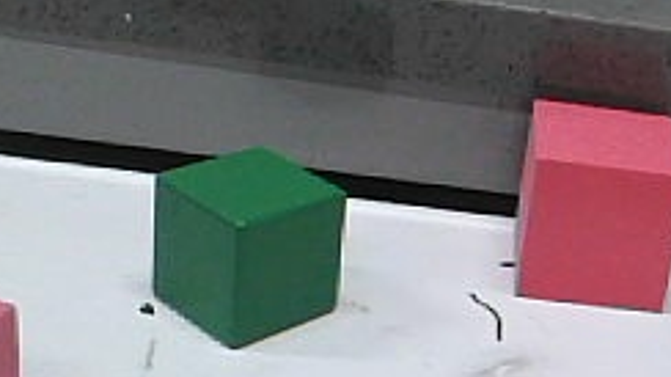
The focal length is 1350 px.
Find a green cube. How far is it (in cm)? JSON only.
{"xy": [248, 229], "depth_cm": 44.5}
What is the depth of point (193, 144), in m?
0.579
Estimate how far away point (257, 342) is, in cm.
46.7
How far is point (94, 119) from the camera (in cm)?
57.4
